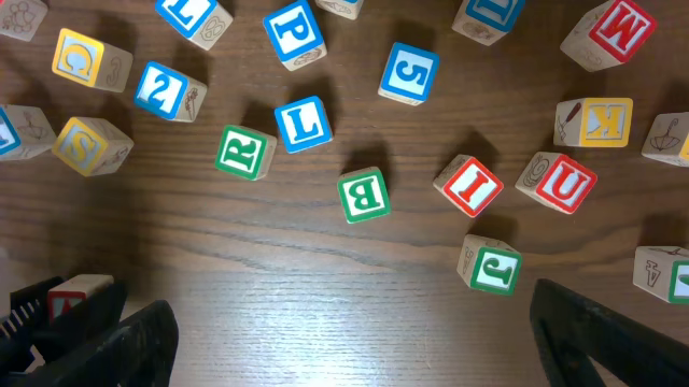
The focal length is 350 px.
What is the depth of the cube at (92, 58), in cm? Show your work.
Physical size ≈ 2.9 cm
Edges: (83, 83), (99, 41)
Apparent size = sqrt((99 - 83)^2 + (83 - 41)^2) = 45 px
Depth = focal length * physical size / apparent size = 350 * 2.9 / 45 = 22.6 cm
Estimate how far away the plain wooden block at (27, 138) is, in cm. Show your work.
Physical size ≈ 3.7 cm
Edges: (27, 106), (27, 158)
Apparent size = 158 - 106 = 52 px
Depth = focal length * physical size / apparent size = 350 * 3.7 / 52 = 24.9 cm
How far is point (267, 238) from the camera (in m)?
0.268
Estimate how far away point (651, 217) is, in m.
0.254
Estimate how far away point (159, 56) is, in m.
0.250
